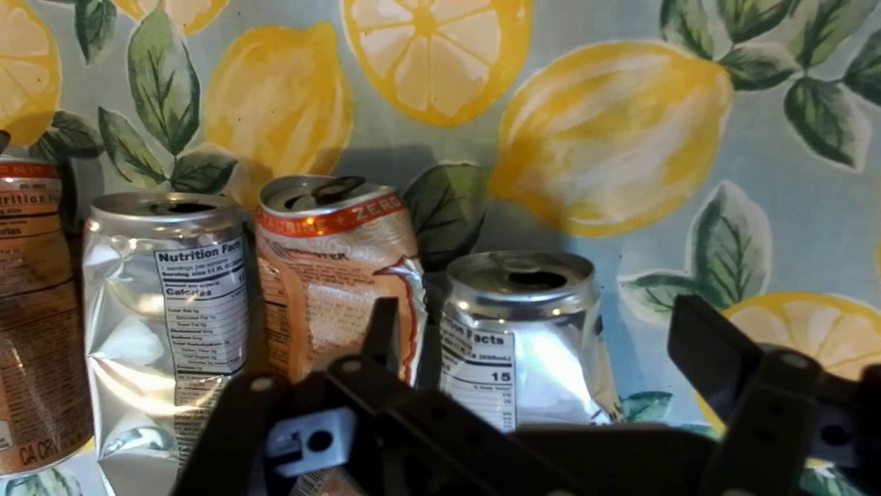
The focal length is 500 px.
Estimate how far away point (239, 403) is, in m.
0.101
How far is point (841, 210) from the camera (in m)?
0.182
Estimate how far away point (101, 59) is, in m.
0.239
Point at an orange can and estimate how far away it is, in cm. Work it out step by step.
Position in the image: (44, 383)
Opposite edges: (46, 163), (46, 466)
Span in pixels = 466 − 163 = 303 px
Real span ≈ 15.1 cm
Depth = focal length × real span ÷ span in pixels = 500 × 15.1 ÷ 303 = 24.9 cm
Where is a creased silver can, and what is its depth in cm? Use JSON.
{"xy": [163, 252], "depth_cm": 19.6}
